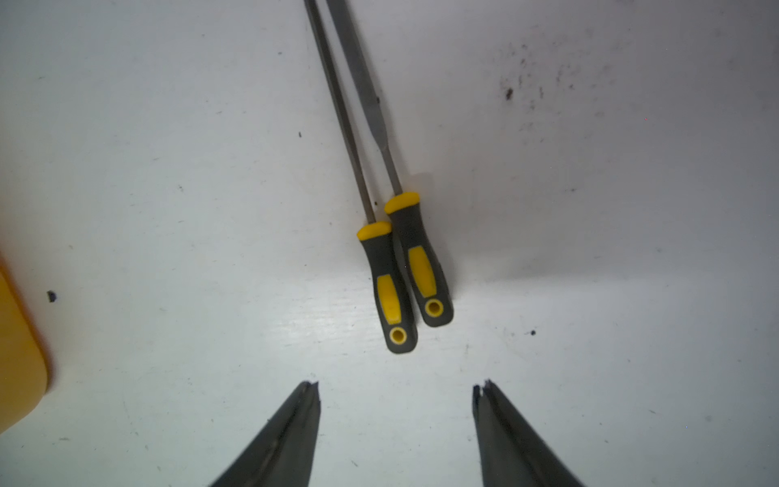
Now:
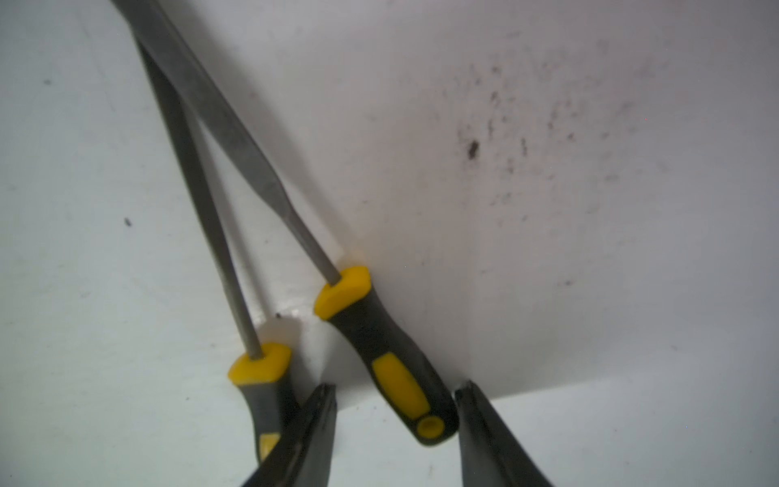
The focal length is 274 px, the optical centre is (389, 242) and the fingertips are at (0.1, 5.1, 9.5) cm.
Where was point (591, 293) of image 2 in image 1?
[588, 199]
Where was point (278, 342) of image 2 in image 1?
[378, 220]
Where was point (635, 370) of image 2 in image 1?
[623, 269]
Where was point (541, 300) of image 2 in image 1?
[551, 203]
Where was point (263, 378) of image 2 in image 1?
[379, 233]
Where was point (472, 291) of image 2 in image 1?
[503, 192]
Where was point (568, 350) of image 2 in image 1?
[570, 246]
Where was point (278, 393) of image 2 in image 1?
[388, 246]
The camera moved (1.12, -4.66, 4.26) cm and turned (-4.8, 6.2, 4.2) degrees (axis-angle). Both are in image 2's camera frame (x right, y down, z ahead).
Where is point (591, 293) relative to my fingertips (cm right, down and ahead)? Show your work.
Same point in image 1: (588, 199)
Lens distortion: small
Corrected for the turn = (588, 199) rotated by (4.8, -6.2, -4.2) degrees = (545, 166)
Shift in y = 166 - 293 = -127 px
Pixels from centre = 166 - 242 = -76 px
Depth = (focal length * move down - pixels from centre * move ahead) / shift = (274 * (-4.66) - (-76) * 4.26) / (-127) = (-1276.84 - (-323.76)) / (-127) = -953.08 / (-127) = 7.5 cm
Right of the camera = (x - centre x) * depth / focal length = (591 - 389) * 7.5 / 274 = 5.5 cm
Down from the camera = (y - centre y) * depth / focal length = (293 - 242) * 7.5 / 274 = 1.4 cm
Offset = (right, down, depth) - fingertips = (5.5, 1.4, 7.5) - (0.1, 5.1, 9.5) = (5.4, -3.7, -2.0) cm
Would the fingertips close on that exact spot? no
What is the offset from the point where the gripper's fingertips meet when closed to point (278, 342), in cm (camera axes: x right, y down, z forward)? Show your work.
Same point in image 1: (378, 220)
Lens distortion: small
Corrected for the turn = (378, 220) rotated by (4.8, -6.2, -4.2) degrees = (345, 198)
Shift in y = 198 - 342 = -144 px
Pixels from centre = 198 - 242 = -44 px
Depth = (focal length * move down - pixels from centre * move ahead) / shift = (274 * (-4.66) - (-44) * 4.26) / (-144) = (-1276.84 - (-187.44)) / (-144) = -1089.4 / (-144) = 7.6 cm
Right of the camera ~ -3.1 cm
Down from the camera ~ 2.6 cm
Offset = (right, down, depth) - fingertips = (-3.1, 2.6, 7.6) - (0.1, 5.1, 9.5) = (-3.2, -2.5, -1.9) cm
Would the fingertips close on that exact spot? no
